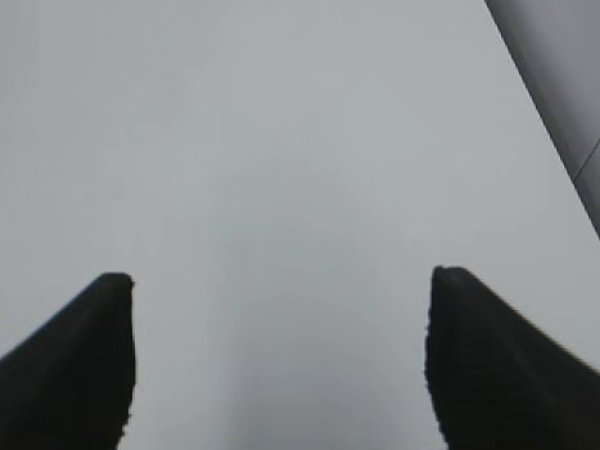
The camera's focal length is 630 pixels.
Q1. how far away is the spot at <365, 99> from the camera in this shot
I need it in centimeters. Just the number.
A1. 49.4

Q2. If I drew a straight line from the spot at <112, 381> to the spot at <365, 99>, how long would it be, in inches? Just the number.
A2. 16.4

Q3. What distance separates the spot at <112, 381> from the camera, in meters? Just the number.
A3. 0.104

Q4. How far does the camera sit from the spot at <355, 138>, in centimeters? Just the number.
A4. 47.1

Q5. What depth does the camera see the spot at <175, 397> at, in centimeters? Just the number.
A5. 35.4

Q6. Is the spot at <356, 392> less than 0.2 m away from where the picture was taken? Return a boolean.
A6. False

